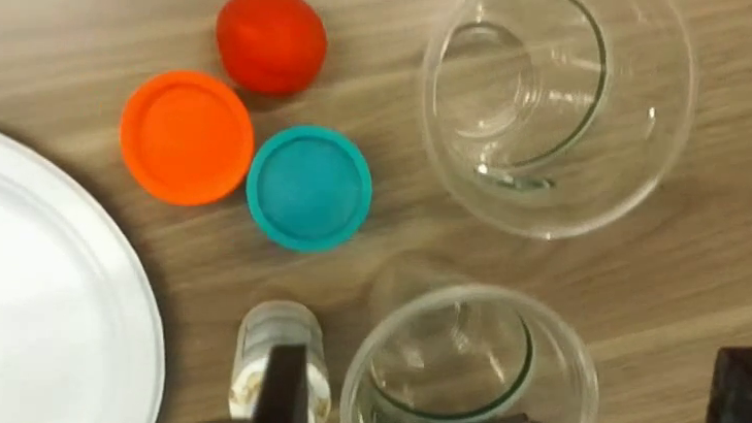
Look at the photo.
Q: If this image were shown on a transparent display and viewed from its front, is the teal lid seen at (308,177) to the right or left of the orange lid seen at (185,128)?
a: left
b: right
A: b
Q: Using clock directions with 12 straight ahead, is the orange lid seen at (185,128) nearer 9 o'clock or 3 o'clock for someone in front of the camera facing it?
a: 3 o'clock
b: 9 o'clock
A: a
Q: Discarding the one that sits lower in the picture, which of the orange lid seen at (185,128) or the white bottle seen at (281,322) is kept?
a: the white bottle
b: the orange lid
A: b
